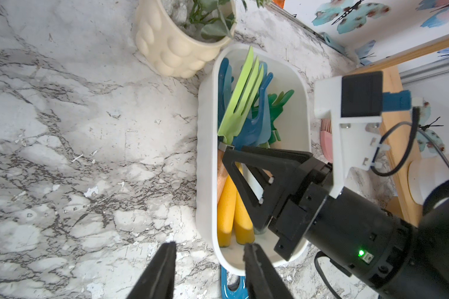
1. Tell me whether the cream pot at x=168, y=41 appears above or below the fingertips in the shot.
Above.
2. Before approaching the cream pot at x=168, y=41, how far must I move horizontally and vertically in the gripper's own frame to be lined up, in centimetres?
3.9 cm to the left; 8.0 cm up.
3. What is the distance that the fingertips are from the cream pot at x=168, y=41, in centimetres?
17.2 cm.
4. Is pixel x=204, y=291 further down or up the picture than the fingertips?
Down.
